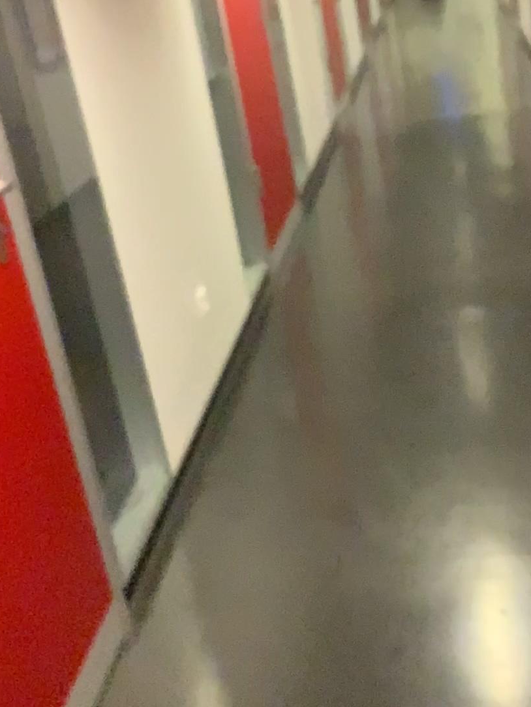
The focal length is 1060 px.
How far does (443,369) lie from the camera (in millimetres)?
3338

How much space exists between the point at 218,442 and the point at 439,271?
1.39 meters

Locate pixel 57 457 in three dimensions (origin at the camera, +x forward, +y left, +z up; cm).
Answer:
(219, 42, -21)

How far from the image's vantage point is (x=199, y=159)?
3470 mm

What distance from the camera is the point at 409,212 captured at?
192 inches

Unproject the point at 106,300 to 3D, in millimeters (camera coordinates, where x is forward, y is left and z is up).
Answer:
(2664, 398, 134)

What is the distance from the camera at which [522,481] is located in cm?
266

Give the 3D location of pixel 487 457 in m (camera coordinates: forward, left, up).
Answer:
(2.80, -0.59, -0.27)

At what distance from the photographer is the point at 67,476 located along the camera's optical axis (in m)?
2.24

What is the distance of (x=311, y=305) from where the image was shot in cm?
406

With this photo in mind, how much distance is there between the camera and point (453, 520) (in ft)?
8.39

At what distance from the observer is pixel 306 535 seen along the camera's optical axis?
2617 mm

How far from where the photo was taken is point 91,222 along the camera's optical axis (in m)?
2.62
